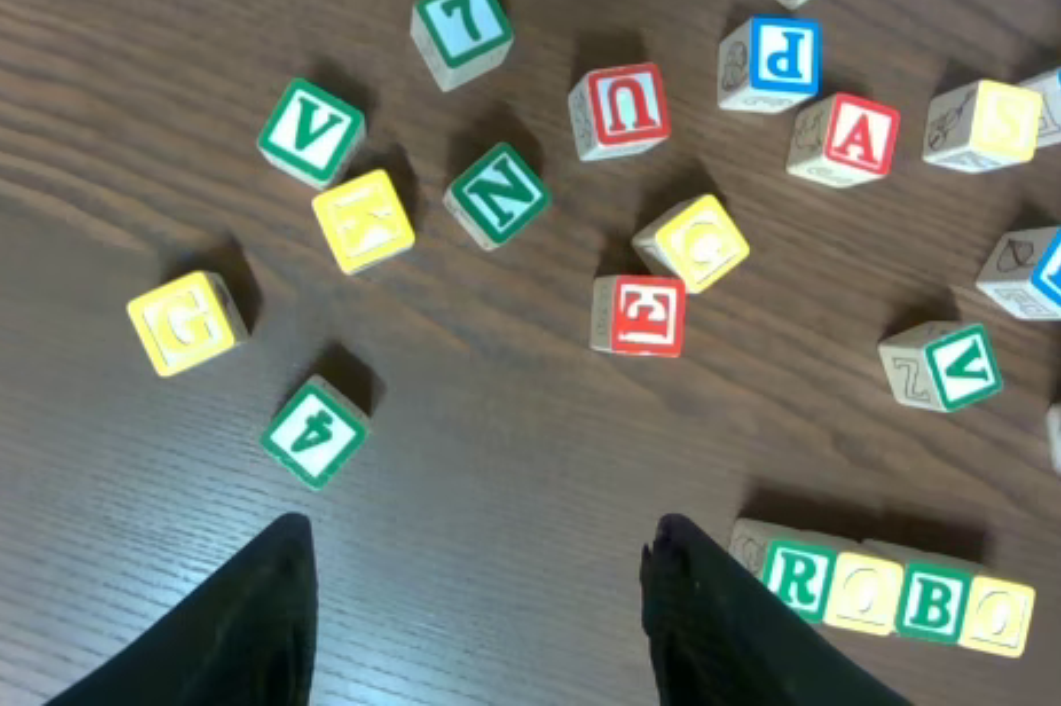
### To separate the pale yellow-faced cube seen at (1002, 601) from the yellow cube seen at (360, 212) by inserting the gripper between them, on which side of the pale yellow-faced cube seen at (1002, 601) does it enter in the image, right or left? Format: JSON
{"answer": "left"}

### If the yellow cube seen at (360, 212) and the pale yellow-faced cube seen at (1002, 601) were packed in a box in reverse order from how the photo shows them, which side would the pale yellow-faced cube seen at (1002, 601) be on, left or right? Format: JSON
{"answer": "left"}

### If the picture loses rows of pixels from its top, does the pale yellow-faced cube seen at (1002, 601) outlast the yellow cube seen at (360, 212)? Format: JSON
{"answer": "yes"}

